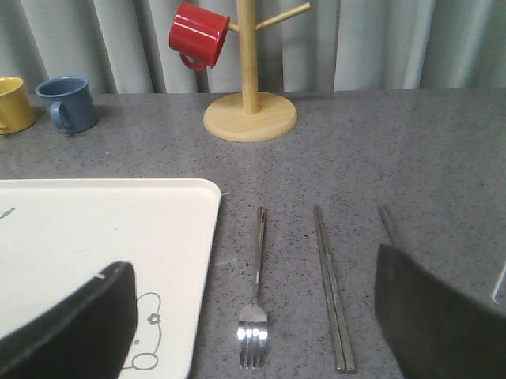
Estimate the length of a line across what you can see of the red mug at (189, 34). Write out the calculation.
Real span ≈ 7.0 cm
Endpoints: (170, 28), (221, 46)
Span in the image = sqrt((221 - 170)^2 + (46 - 28)^2) = 54 px
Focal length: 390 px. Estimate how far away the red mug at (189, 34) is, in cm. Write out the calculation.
Depth = focal length * real span / span in the image = 390 * 7.0 / 54 = 50.6 cm
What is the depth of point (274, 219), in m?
0.435
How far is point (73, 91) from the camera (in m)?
0.574
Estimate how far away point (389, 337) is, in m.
0.108
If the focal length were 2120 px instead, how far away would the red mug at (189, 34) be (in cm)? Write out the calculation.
Depth = focal length * real span / span in the image = 2120 * 7.0 / 54 = 274.8 cm
